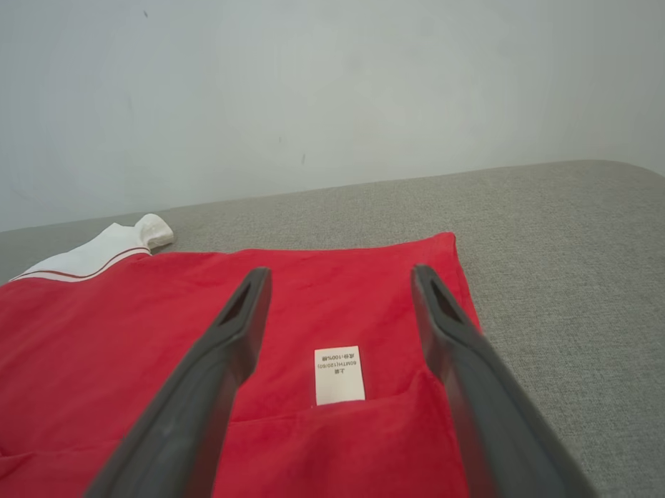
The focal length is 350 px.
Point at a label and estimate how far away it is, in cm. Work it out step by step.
Pixel: (340, 376)
Edge pixels: (334, 348), (341, 402)
Span in pixels = √((341 − 334)² + (402 − 348)²) = 54 px
Real span ≈ 3.1 cm
Depth = focal length × real span ÷ span in pixels = 350 × 3.1 ÷ 54 = 20.1 cm
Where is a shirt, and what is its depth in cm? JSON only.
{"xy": [145, 319], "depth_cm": 26.0}
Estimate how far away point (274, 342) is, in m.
0.224
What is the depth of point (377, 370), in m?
0.196
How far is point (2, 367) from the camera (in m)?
0.236
